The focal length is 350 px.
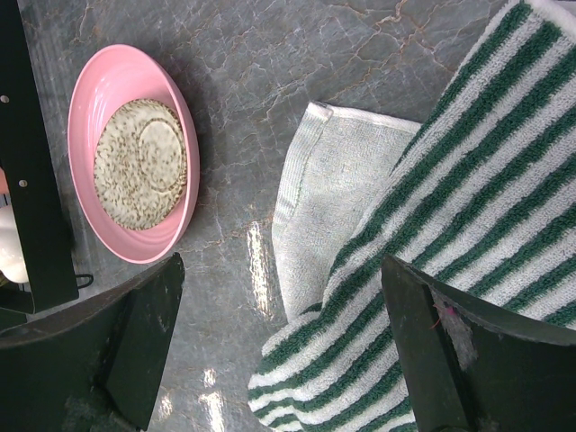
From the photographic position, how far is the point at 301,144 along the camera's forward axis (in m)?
0.23

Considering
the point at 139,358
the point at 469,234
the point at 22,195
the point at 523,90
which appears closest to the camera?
the point at 139,358

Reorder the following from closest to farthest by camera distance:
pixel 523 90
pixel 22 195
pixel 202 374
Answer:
pixel 523 90, pixel 202 374, pixel 22 195

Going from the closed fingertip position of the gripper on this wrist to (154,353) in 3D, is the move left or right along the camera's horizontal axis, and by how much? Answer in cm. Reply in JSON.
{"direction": "left", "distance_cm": 4.2}

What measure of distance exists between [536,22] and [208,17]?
22.4 cm

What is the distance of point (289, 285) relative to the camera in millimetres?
224

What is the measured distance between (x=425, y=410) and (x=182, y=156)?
26.3cm

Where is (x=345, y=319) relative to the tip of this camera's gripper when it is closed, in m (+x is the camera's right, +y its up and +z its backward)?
(0.033, -0.034, -0.040)

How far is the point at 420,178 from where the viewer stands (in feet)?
0.60

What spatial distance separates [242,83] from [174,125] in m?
0.07

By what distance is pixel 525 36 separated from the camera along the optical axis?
0.15m

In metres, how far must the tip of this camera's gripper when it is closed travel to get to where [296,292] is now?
0.08

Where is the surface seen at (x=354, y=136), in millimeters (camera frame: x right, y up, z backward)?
(41, 49, -215)

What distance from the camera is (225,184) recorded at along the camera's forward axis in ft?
0.97

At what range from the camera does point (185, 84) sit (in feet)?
0.99

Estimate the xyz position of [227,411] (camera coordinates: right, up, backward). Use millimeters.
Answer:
(-58, -193, -346)

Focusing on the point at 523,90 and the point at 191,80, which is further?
the point at 191,80

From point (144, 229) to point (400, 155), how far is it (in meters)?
0.26

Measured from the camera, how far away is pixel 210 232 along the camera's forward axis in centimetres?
31.5

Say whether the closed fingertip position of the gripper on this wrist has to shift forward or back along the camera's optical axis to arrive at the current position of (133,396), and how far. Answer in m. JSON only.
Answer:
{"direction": "back", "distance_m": 0.049}

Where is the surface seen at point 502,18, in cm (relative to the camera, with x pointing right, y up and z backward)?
(9.5, 8.7, -15.3)

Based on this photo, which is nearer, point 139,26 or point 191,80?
point 191,80

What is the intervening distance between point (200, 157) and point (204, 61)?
0.08 metres

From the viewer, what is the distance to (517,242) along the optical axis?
169 mm

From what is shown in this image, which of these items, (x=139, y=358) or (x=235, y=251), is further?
(x=235, y=251)

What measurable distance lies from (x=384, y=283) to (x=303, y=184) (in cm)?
10.9

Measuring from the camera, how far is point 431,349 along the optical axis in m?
0.10
